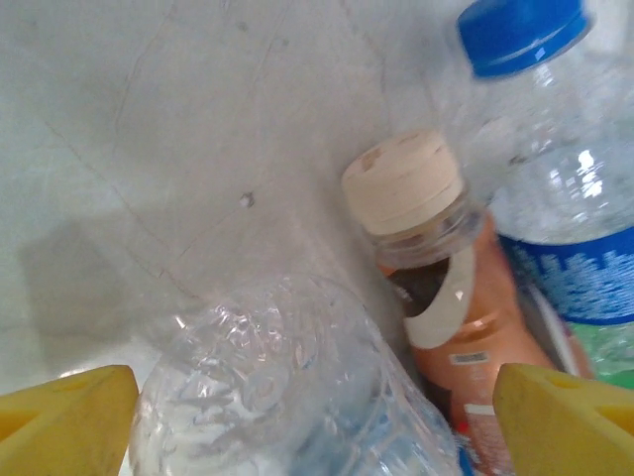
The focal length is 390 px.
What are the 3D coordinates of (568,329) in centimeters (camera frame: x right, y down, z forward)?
(8.2, 2.9, 12.4)

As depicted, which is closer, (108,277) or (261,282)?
(108,277)

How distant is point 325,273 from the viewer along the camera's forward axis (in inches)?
5.12

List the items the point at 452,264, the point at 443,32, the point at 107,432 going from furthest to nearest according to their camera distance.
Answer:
the point at 443,32, the point at 452,264, the point at 107,432

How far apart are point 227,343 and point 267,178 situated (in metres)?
0.049

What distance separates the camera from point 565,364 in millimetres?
116

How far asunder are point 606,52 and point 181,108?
7.26 inches

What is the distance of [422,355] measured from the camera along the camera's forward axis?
12.6 cm

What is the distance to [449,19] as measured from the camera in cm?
12.7

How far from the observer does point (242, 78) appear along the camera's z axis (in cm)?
10.2

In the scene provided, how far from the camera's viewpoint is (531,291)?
0.118 m

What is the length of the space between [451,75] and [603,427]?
112 mm

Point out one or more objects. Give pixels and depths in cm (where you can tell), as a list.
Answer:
- brown bottle [436, 297]: 11.0 cm
- blue-capped bottle [555, 149]

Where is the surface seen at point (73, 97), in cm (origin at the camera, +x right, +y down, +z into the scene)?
(-5.3, -3.2, 8.6)

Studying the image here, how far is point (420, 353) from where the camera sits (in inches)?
5.00

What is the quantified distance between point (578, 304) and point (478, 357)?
49 millimetres

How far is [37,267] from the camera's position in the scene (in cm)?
9.1

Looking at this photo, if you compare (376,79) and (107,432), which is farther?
(376,79)
